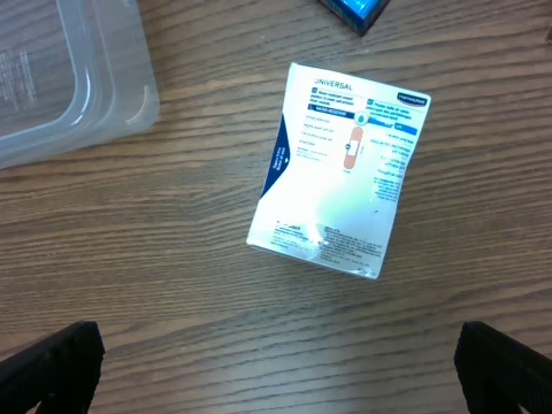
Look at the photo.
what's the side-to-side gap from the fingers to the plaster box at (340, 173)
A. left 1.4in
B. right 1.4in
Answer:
B. right 1.4in
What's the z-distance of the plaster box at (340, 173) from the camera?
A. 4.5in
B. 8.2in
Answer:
B. 8.2in
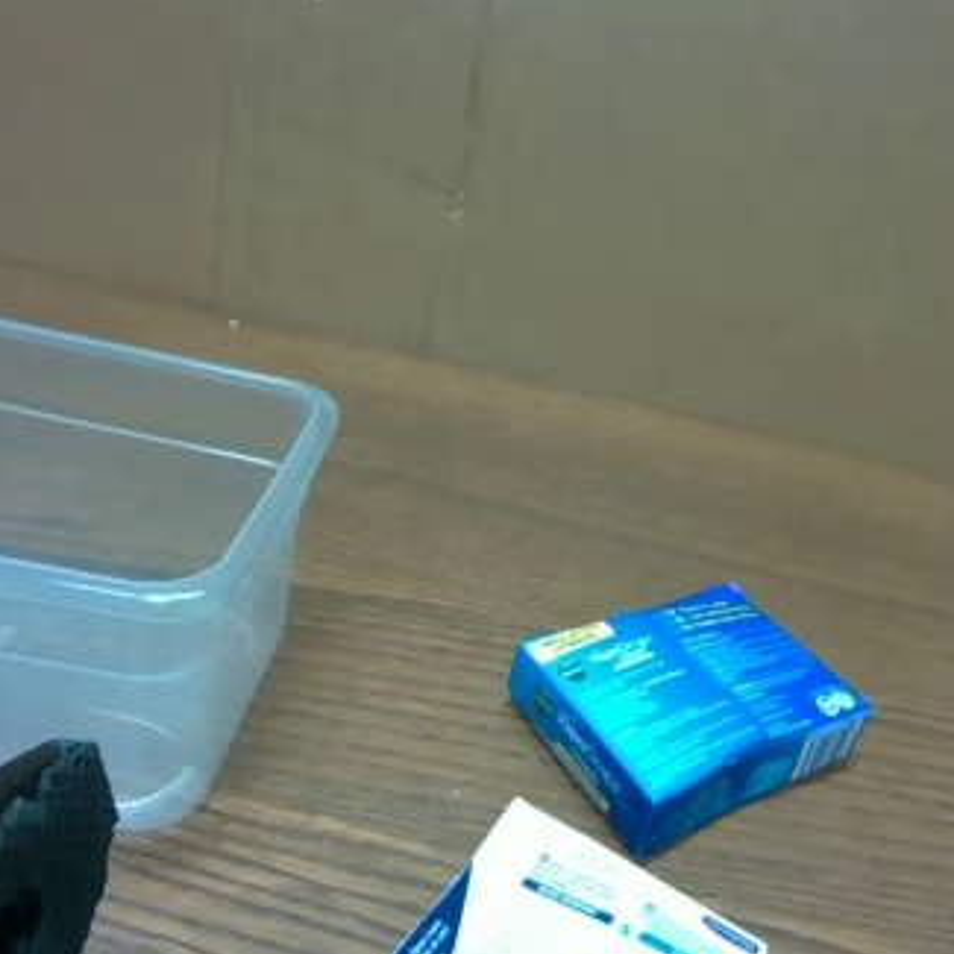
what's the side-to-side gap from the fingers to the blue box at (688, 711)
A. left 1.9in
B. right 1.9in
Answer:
B. right 1.9in
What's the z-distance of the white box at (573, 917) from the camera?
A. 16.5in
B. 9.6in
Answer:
B. 9.6in
